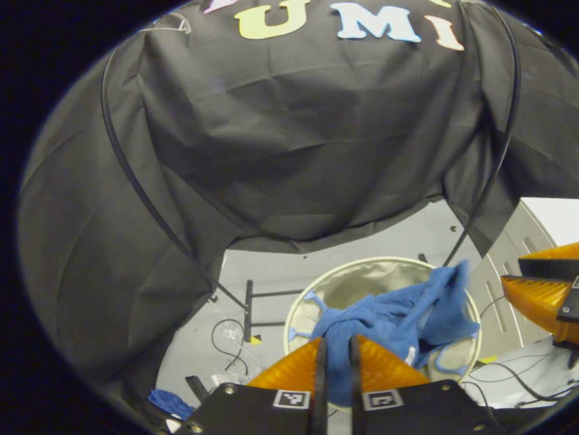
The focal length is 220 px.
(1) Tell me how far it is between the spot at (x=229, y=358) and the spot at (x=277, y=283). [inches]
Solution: 20.6 inches
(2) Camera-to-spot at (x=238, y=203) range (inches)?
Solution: 40.7 inches
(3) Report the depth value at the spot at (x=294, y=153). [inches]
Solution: 33.8 inches
